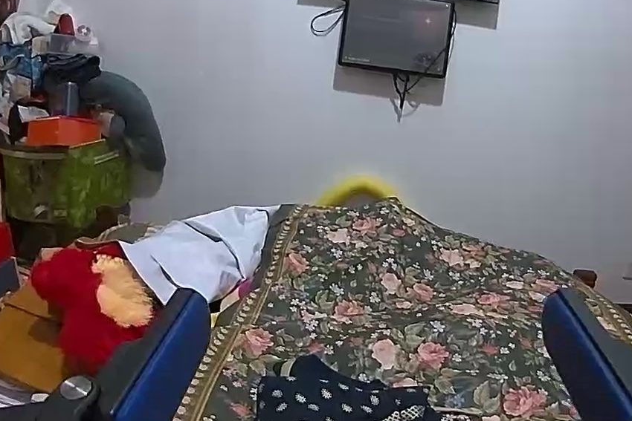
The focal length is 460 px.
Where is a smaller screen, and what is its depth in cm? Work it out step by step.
Location: (395, 40)
Endpoints: (342, 26), (449, 40)
Apparent span = √((449 - 342)² + (40 - 26)²) = 108 px
Real span ≈ 39.6 cm
Depth = focal length · real span / apparent span = 460 · 39.6 / 108 = 168.7 cm
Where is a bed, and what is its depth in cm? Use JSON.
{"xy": [420, 286], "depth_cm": 91.3}
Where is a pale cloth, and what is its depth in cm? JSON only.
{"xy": [204, 249], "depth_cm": 85.3}
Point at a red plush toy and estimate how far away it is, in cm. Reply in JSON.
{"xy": [89, 309], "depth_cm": 57.9}
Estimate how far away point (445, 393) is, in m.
0.563
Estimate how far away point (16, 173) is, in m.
1.334
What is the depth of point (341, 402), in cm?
43.3
